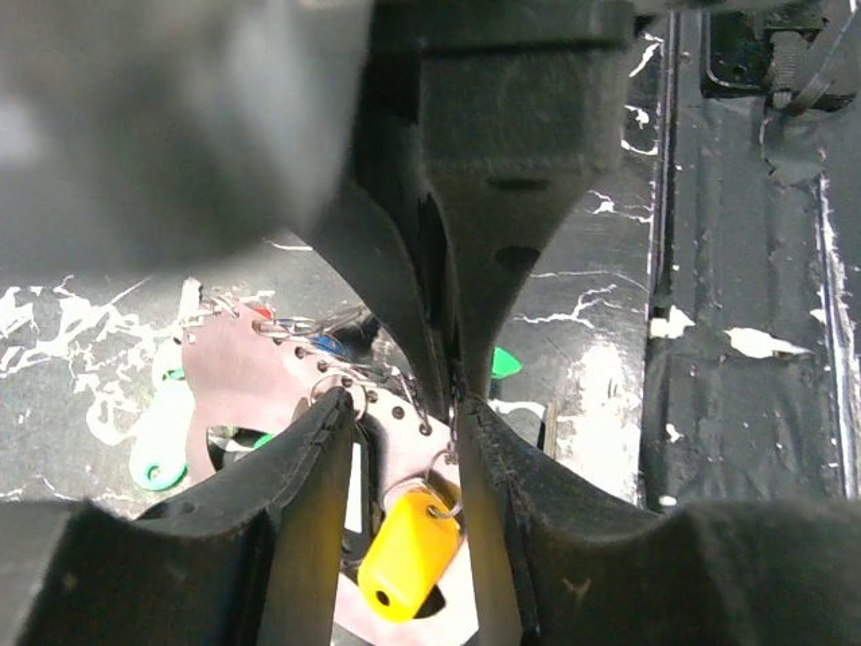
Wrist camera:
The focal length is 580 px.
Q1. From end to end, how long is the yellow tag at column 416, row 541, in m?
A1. roughly 0.036 m

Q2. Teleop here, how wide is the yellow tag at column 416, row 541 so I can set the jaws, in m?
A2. roughly 0.022 m

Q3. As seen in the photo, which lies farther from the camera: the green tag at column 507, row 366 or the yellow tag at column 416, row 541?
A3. the green tag

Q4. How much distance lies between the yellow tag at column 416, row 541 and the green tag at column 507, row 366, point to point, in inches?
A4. roughly 3.3 in

